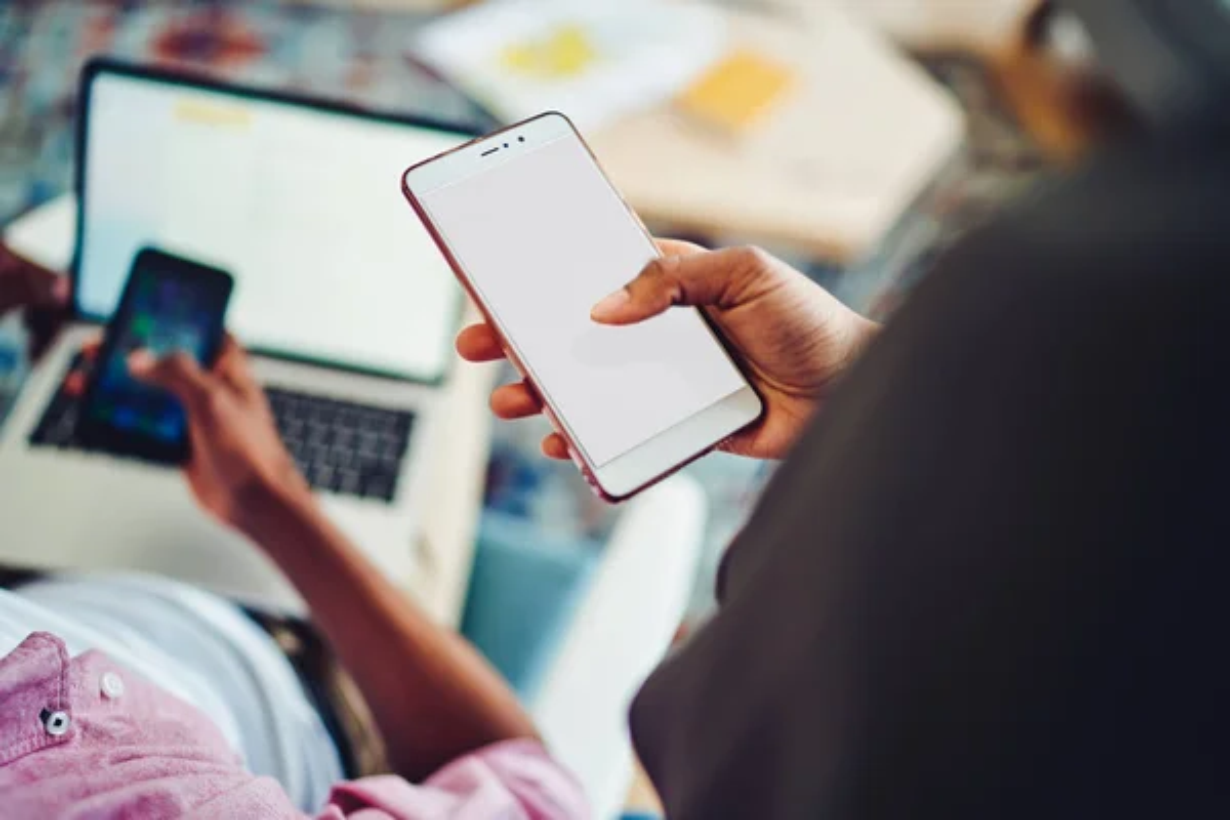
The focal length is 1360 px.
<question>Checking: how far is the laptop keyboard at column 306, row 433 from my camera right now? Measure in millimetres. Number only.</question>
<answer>922</answer>
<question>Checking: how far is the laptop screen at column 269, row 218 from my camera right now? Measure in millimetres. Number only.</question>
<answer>918</answer>
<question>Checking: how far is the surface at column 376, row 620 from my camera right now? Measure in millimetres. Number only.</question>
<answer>798</answer>
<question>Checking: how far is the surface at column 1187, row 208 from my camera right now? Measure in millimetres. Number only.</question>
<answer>409</answer>
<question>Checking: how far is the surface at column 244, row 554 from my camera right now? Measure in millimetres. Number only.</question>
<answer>856</answer>
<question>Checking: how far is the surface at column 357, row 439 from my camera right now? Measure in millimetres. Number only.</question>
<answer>922</answer>
